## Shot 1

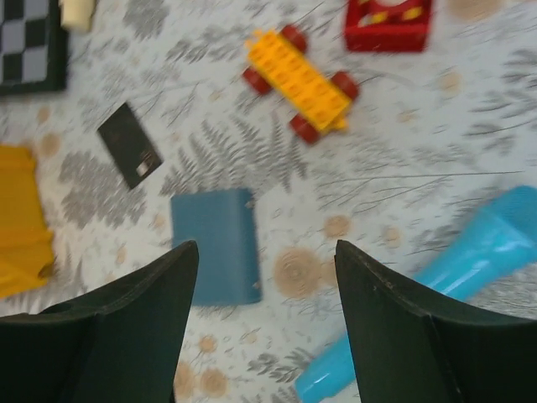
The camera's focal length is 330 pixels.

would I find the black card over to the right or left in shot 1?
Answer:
Left
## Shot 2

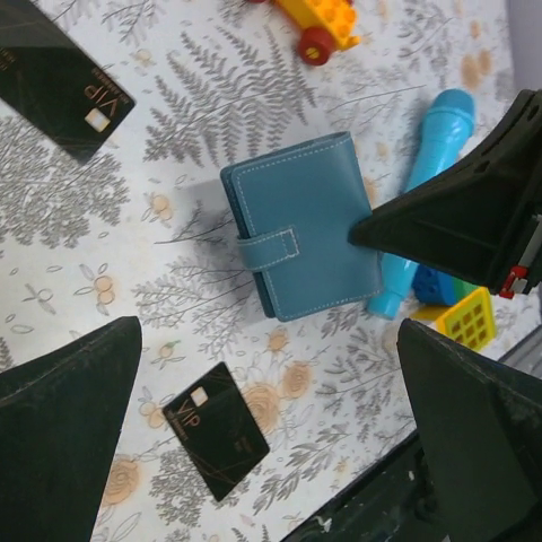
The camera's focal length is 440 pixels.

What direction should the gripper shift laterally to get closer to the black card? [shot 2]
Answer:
Left
